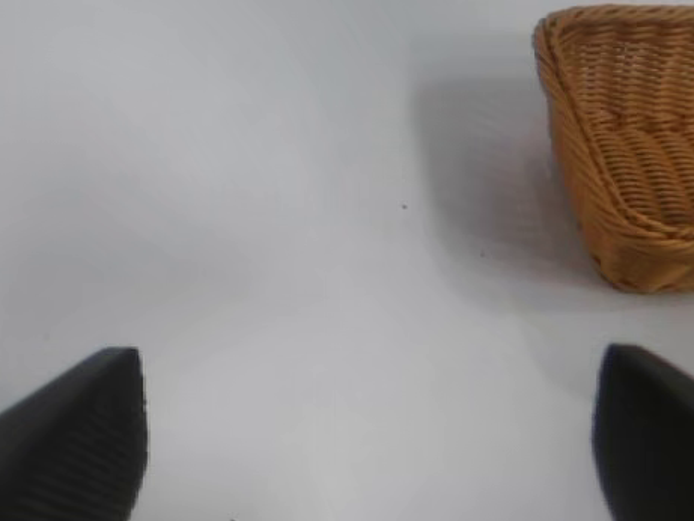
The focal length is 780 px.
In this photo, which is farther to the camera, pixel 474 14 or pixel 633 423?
pixel 474 14

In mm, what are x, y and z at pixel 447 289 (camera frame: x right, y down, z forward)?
(58, 17, 449)

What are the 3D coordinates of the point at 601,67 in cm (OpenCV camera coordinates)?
(16.6, -12.6, 49.8)

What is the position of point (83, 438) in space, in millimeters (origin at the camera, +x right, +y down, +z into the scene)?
(-34, 23, 102)

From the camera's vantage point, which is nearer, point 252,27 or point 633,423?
point 633,423

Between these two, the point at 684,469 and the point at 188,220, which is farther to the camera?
the point at 188,220

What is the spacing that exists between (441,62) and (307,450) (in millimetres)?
325

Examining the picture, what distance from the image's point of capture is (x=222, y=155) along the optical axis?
0.51 metres

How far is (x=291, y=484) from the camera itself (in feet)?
1.22

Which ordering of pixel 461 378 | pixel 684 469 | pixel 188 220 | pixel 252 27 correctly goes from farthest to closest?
pixel 252 27, pixel 188 220, pixel 461 378, pixel 684 469

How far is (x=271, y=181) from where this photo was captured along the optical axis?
0.50 meters

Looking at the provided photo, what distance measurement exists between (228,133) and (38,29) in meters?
0.18

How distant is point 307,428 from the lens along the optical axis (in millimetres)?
391

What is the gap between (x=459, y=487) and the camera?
375 mm

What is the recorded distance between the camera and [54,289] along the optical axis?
1.447 ft

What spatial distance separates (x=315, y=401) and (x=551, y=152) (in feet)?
0.81

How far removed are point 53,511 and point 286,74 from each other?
0.50 m

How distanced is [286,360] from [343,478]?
0.07 meters

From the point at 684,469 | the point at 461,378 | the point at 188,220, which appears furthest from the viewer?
the point at 188,220

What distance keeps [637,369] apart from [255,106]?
18.30 inches

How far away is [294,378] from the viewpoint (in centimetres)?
40.9

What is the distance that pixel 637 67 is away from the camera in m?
0.50

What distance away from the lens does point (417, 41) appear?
59.6cm
